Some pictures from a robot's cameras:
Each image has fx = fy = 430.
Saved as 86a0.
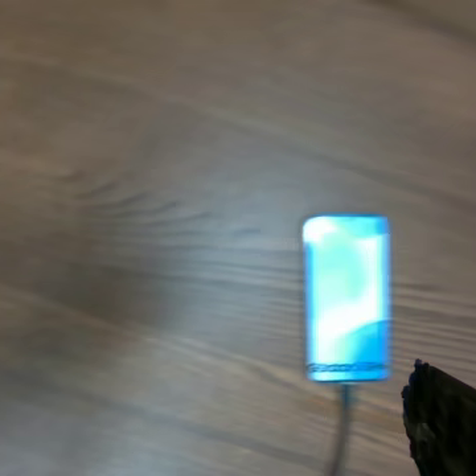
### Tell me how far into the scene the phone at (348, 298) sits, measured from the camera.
406 mm

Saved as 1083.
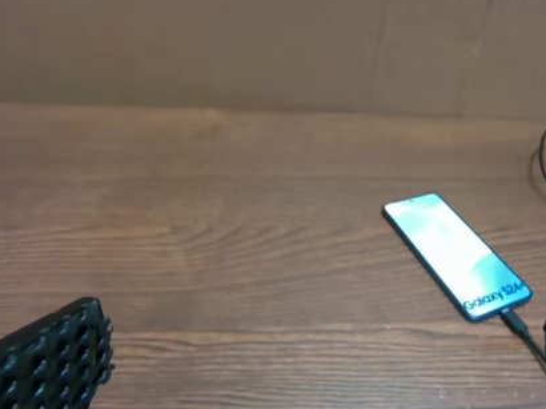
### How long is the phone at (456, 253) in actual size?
156 mm

